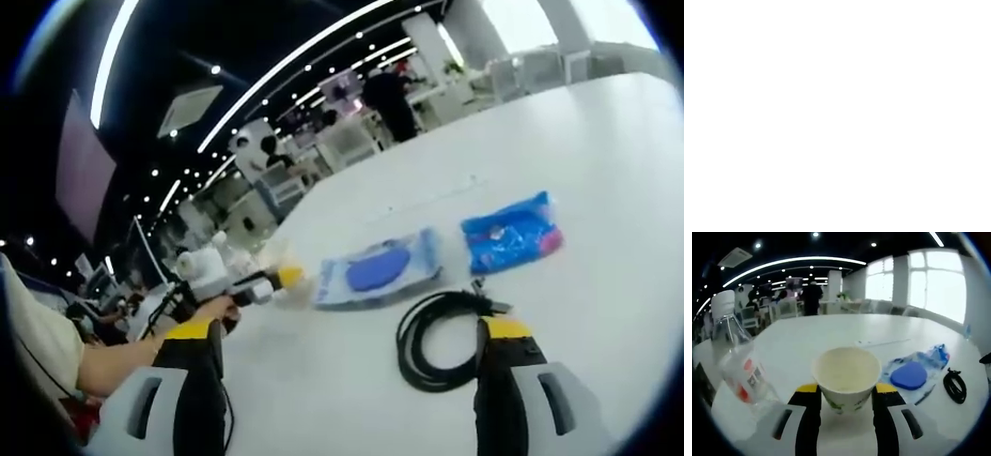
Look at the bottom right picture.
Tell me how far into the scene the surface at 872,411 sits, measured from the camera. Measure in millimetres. 122 mm
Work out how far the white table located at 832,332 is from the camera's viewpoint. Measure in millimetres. 429 mm
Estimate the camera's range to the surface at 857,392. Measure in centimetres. 6.9 cm
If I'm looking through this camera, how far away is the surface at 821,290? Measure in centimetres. 220.9 cm
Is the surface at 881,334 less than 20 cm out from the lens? no
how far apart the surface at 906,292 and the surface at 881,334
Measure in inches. 105.8 in
